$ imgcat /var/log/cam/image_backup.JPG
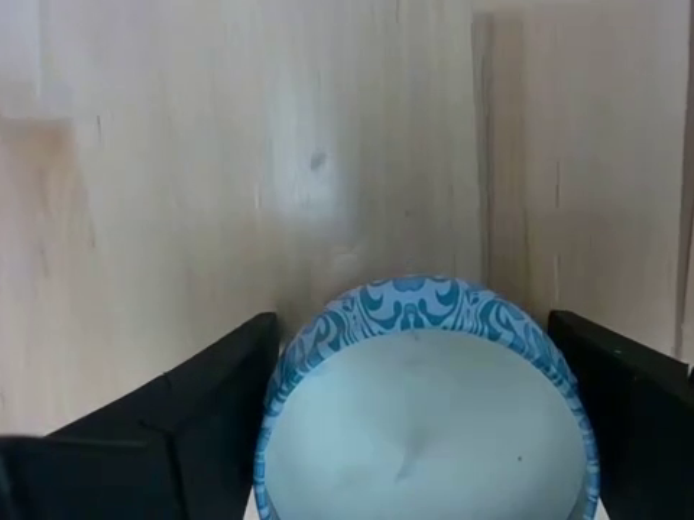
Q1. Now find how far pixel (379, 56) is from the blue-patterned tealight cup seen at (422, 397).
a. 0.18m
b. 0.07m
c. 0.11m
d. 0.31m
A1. b. 0.07m

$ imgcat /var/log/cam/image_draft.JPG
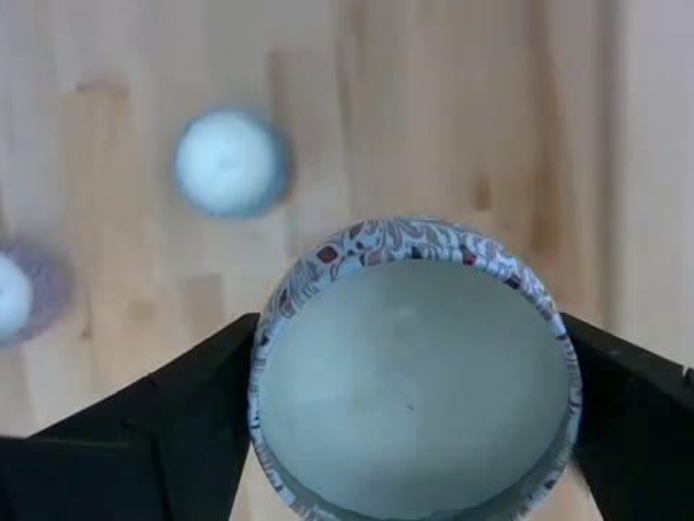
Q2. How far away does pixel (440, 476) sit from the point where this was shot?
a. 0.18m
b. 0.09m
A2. b. 0.09m

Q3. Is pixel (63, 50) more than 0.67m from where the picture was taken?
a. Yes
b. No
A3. b. No

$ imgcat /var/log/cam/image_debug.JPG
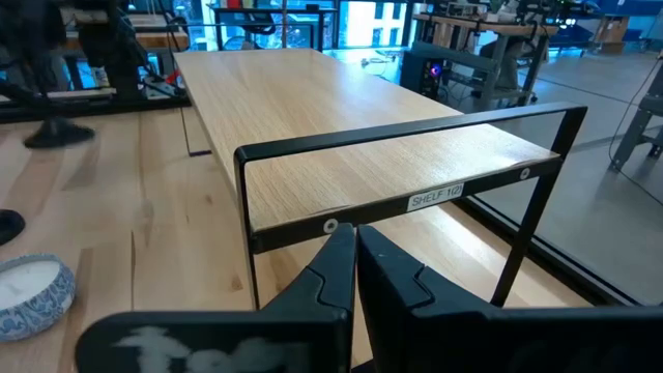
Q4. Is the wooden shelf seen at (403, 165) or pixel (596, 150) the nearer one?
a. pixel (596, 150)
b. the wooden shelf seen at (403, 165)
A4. b. the wooden shelf seen at (403, 165)

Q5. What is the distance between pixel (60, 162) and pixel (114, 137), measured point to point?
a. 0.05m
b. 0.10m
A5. b. 0.10m

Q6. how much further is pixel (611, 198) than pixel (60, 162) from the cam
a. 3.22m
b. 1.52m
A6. b. 1.52m

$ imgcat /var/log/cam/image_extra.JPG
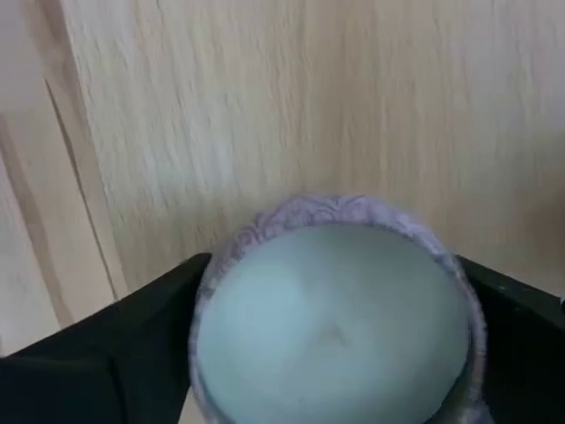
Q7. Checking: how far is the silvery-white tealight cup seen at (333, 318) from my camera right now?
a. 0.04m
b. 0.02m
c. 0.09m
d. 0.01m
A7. c. 0.09m

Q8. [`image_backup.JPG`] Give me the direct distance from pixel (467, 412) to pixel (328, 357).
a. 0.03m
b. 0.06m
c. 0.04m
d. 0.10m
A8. a. 0.03m

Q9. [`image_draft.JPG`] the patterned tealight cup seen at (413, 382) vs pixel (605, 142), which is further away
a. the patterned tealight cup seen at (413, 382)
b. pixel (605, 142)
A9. b. pixel (605, 142)

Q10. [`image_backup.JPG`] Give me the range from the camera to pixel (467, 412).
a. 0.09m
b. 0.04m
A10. a. 0.09m

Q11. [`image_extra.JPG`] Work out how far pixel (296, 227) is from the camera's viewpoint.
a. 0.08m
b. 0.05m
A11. a. 0.08m

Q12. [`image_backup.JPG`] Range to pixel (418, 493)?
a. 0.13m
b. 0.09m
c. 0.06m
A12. b. 0.09m

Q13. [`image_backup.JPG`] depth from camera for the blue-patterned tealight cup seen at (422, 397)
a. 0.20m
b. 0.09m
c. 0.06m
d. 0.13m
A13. b. 0.09m

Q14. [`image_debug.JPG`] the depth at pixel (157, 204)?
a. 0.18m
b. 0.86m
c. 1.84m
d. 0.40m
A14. d. 0.40m

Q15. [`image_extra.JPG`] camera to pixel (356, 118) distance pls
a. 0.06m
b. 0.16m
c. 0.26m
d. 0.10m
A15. d. 0.10m

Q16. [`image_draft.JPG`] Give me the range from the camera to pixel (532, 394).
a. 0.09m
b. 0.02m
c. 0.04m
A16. a. 0.09m

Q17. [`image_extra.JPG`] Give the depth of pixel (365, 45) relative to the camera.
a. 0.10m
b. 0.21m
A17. a. 0.10m

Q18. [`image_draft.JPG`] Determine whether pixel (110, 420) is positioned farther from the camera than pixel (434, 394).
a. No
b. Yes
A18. a. No

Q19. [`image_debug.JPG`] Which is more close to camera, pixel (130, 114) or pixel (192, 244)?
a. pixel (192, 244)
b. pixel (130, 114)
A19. a. pixel (192, 244)

